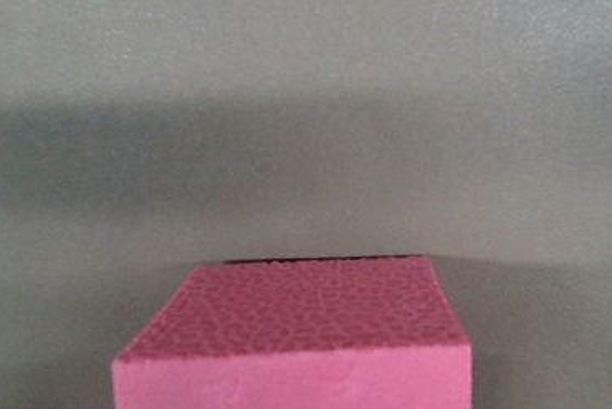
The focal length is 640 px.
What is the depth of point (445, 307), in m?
0.13
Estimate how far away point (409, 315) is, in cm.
12.4
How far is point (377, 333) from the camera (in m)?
0.11
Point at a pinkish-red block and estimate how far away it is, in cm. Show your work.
Pixel: (277, 361)
Edges: (113, 372), (470, 360)
Size in the image = sqrt((470 - 113)^2 + (372 - 360)^2) = 357 px
Physical size ≈ 5.9 cm
Distance from the camera = focal length * physical size / size in the image = 640 * 5.9 / 357 = 10.6 cm
